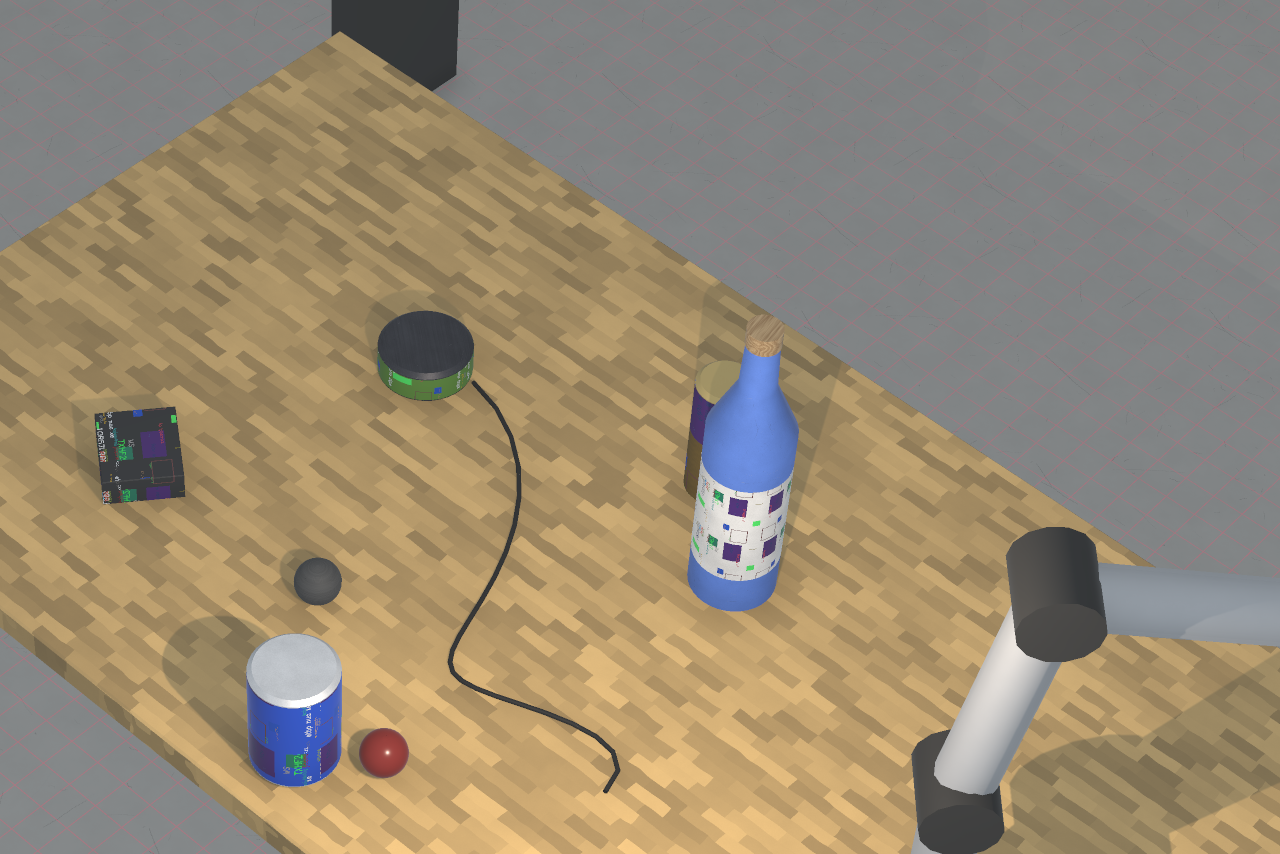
dist the can at (294, 709) to the ball at (383, 753)?
A) 0.10 meters
B) 0.33 meters
C) 0.18 meters
A
Camera-to-ball at (383, 753) range?
A) 2.66 meters
B) 1.57 meters
A
Along the viewing direction, how far away is pixel (232, 434)?
A) 1.09 meters
B) 2.93 meters
C) 4.81 meters
D) 1.79 meters
B
Give me the direct distance from pixel (232, 434) to pixel (418, 382).
A) 0.17 meters
B) 0.08 meters
A
At what distance from the camera does pixel (43, 344) appear?
A) 0.68 meters
B) 6.24 meters
C) 2.99 meters
D) 1.43 meters
C
What's farther from the viewpoint: the can at (294, 709) or pixel (1120, 86)?
A) the can at (294, 709)
B) pixel (1120, 86)
B
How much distance separates the camera from the bottle at (745, 480)?
A) 10.81 meters
B) 2.71 meters
C) 5.42 meters
D) 21.57 meters
B
Please tell me the depth of pixel (635, 199) as seen from the camera.
A) 2.39 meters
B) 7.66 meters
C) 13.72 meters
D) 4.28 meters
D
